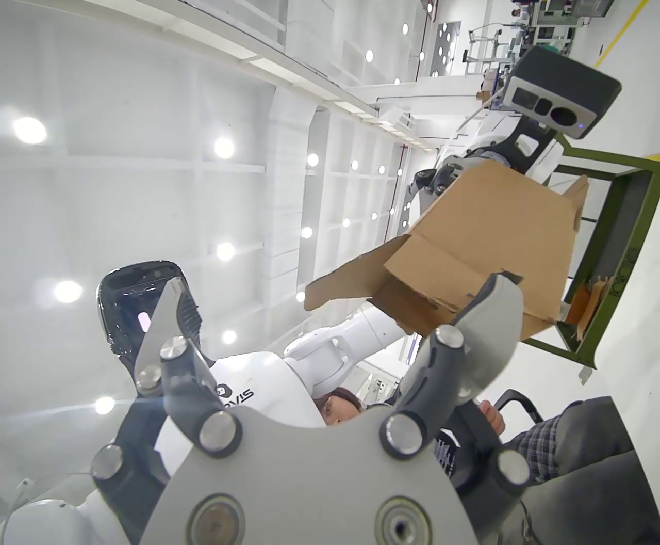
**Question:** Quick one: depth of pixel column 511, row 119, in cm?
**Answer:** 28.4

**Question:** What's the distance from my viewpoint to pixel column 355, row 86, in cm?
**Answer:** 454.5

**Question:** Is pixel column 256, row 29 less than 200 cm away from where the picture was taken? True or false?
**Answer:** false

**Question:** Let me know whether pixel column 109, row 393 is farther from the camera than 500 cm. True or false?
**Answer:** false

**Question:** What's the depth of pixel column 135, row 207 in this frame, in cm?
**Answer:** 308.8

